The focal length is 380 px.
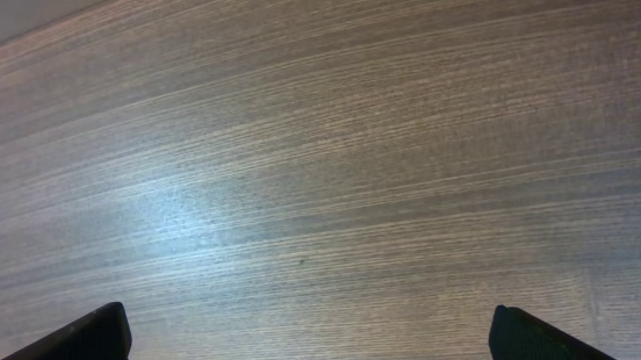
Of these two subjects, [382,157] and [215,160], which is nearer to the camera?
[382,157]

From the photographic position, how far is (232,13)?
11.91 inches

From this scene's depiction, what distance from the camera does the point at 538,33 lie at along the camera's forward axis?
0.250 meters

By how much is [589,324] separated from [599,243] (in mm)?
52

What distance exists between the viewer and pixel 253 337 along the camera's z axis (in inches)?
11.38

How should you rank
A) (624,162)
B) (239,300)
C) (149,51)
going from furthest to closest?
(149,51)
(239,300)
(624,162)

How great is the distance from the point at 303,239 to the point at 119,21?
0.823 feet

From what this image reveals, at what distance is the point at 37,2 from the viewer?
0.314 metres

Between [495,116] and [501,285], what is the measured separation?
0.370 ft

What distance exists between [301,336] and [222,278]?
0.076 m

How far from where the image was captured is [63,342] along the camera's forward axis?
0.228 ft

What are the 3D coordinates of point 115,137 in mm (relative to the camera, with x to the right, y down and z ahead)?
(-178, -37, 326)

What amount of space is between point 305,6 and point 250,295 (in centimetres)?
22.7

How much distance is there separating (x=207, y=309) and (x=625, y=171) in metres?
0.309

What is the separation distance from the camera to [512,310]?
8.7 cm

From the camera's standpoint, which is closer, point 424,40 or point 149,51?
point 424,40

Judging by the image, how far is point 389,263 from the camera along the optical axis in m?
0.267

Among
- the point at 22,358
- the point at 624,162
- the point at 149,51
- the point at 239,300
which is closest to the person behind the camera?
the point at 22,358

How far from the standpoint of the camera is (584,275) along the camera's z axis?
0.238 meters

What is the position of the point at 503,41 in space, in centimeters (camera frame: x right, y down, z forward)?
(12.3, -9.4, 25.4)

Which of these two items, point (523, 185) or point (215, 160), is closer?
point (523, 185)

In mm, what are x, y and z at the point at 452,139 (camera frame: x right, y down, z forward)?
(91, -28, 260)

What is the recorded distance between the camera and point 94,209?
328mm
